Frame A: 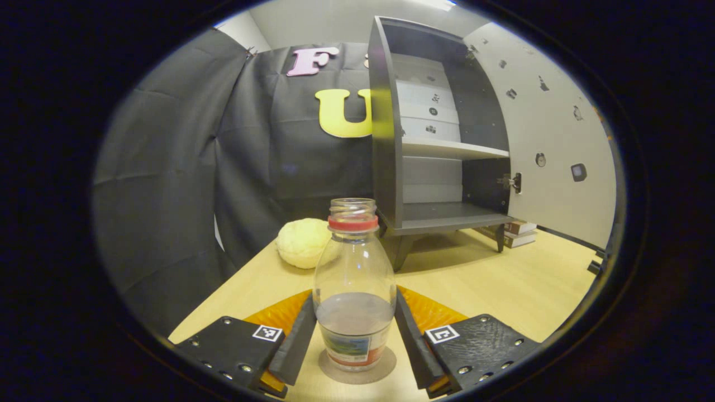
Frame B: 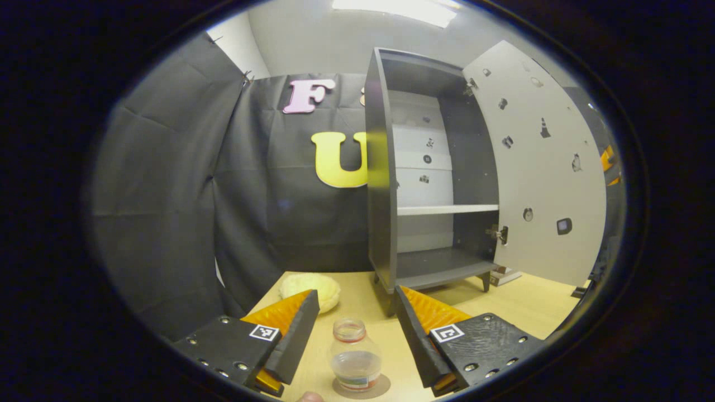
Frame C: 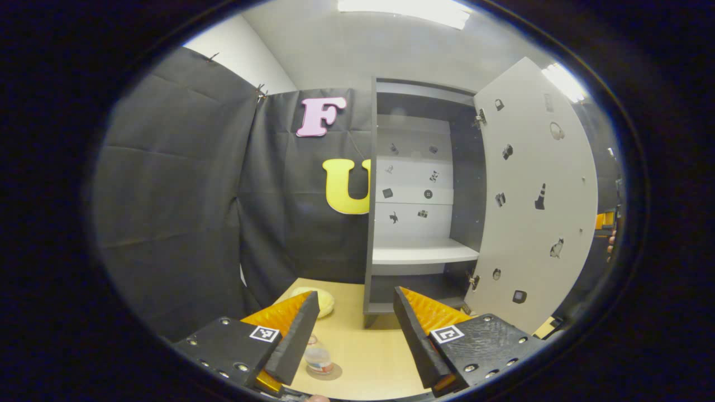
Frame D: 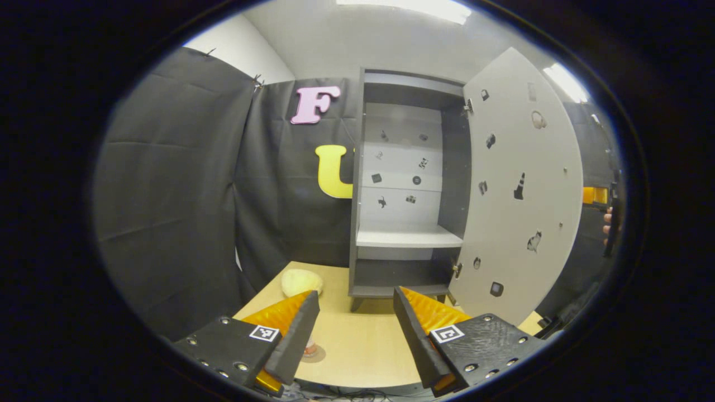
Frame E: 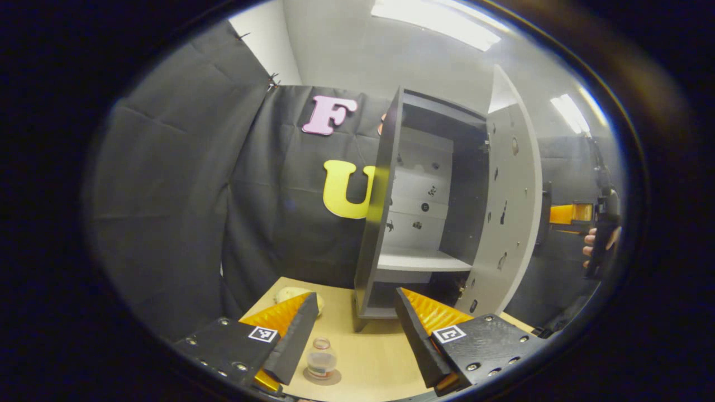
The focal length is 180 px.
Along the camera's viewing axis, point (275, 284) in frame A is 34.0 cm out.
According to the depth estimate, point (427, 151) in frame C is 73.7 cm from the camera.
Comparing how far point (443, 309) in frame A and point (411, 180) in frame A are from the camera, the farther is point (411, 180) in frame A.
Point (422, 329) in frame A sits 7.6 cm from the camera.
